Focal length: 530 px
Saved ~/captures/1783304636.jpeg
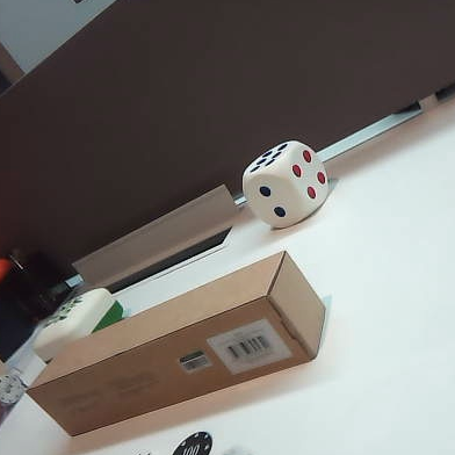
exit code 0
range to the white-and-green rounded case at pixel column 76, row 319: 66.1 centimetres
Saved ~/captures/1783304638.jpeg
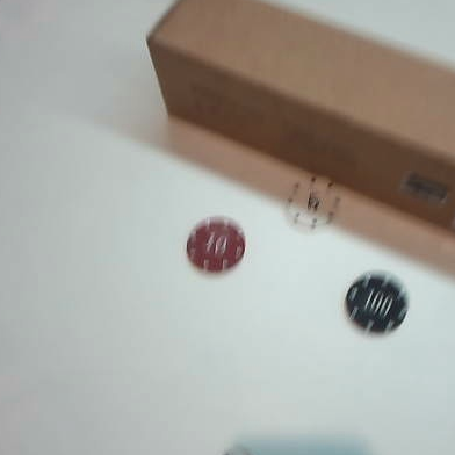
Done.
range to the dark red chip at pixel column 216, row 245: 34.6 centimetres
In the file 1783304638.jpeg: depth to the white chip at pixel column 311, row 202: 35.8 centimetres
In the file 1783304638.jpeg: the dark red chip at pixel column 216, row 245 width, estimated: 3.9 centimetres
